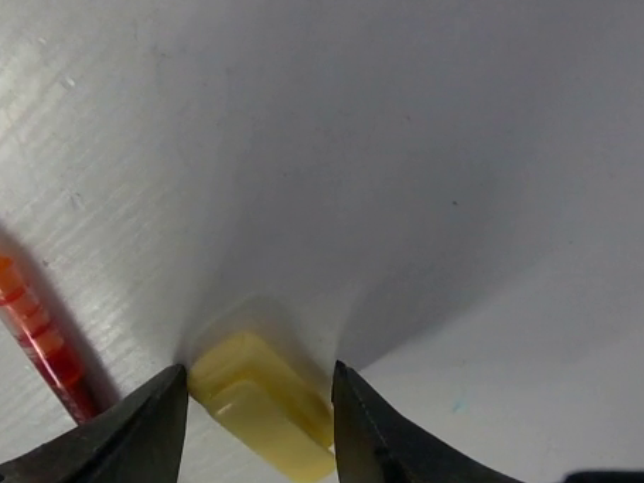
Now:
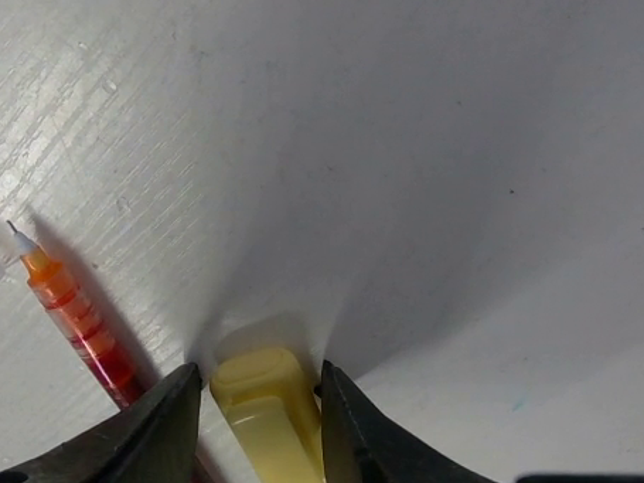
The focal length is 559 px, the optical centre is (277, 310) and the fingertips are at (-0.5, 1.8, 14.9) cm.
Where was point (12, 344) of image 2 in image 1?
out of view
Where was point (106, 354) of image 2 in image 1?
[55, 354]
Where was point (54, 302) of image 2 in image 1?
[2, 299]
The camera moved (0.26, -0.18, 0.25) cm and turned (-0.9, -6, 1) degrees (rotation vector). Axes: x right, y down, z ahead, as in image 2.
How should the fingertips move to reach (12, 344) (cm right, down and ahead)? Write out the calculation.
Same point in image 1: out of view, so can't triangulate
Depth ≈ 14.5 cm
Right of the camera = (x - centre x) · depth / focal length = (12 - 277) · 14.5 / 559 = -6.9 cm
Down from the camera = (y - centre y) · depth / focal length = (344 - 310) · 14.5 / 559 = 0.9 cm
From the fingertips = (right, down, depth) - fingertips = (-6.9, 0.9, 14.5) - (-0.5, 1.8, 14.9) = (-6.4, -0.9, -0.4) cm
Between the fingers? no
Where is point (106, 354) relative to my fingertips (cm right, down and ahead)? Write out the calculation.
Same point in image 1: (55, 354)
Lens distortion: small, but the parallax is too slight for a reliable depth
Depth ≈ 13.8 cm
Right of the camera = (x - centre x) · depth / focal length = (106 - 277) · 13.8 / 559 = -4.2 cm
Down from the camera = (y - centre y) · depth / focal length = (354 - 310) · 13.8 / 559 = 1.1 cm
From the fingertips = (right, down, depth) - fingertips = (-4.2, 1.1, 13.8) - (-0.5, 1.8, 14.9) = (-3.7, -0.7, -1.1) cm
Between the fingers? maybe
